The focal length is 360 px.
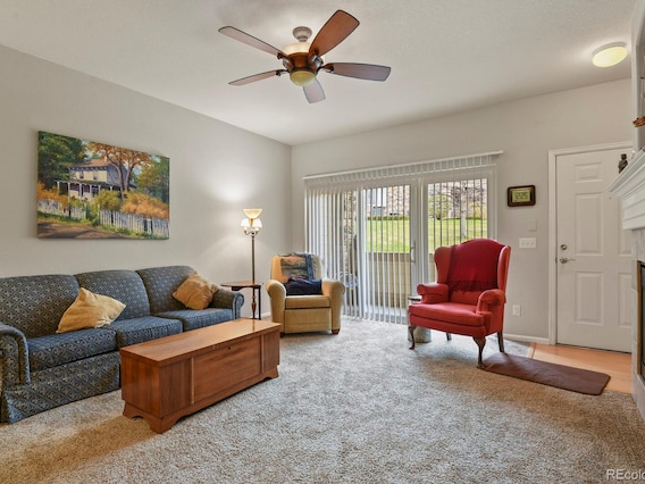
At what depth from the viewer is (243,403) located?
2.44 meters

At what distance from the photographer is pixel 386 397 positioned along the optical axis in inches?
100

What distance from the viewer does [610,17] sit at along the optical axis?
251 centimetres

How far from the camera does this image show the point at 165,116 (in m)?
3.95

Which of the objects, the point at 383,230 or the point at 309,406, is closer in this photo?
the point at 309,406

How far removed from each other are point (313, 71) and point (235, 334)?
6.34ft

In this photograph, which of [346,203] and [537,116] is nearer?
[537,116]

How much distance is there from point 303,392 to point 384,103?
310 cm

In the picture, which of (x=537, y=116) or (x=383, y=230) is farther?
(x=383, y=230)

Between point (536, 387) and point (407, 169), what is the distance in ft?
9.45

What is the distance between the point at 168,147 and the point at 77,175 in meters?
1.03

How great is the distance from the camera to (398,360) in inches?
130

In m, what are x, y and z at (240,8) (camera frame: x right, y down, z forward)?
(-0.54, -1.52, 2.35)

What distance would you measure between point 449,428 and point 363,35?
2707 mm

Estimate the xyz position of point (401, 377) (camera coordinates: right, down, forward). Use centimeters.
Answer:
(63, 108, 290)

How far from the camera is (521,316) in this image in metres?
4.00

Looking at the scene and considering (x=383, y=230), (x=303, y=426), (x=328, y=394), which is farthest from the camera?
(x=383, y=230)

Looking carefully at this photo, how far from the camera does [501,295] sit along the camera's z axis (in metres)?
3.25

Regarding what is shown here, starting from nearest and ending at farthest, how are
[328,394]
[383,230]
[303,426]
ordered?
[303,426]
[328,394]
[383,230]

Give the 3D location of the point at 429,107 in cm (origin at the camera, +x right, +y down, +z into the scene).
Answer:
(123, -154, 416)

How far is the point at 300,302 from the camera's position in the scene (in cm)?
417

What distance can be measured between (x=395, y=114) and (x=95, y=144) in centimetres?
323

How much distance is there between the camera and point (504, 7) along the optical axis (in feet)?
7.82
